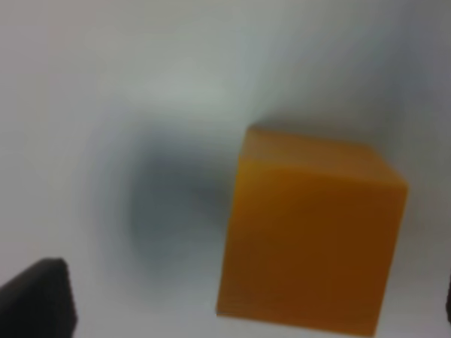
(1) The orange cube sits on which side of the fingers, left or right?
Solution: Easy: right.
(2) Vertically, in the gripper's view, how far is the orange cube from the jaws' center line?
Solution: 28 mm up relative to the gripper axis.
